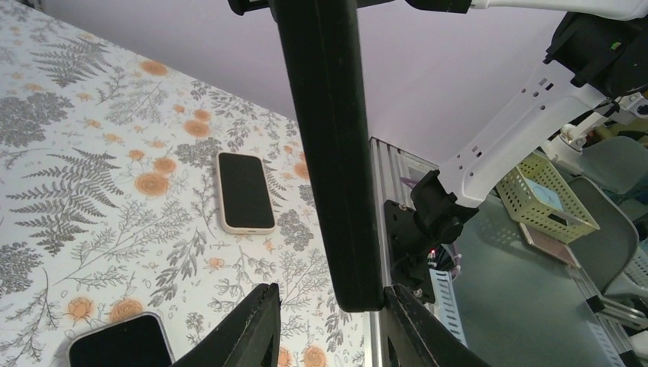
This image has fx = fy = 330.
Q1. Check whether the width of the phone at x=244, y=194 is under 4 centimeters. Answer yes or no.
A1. No.

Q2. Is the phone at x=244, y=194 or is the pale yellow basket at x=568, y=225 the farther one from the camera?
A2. The pale yellow basket.

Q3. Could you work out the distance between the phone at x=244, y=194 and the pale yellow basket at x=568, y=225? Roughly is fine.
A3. About 0.78 meters.

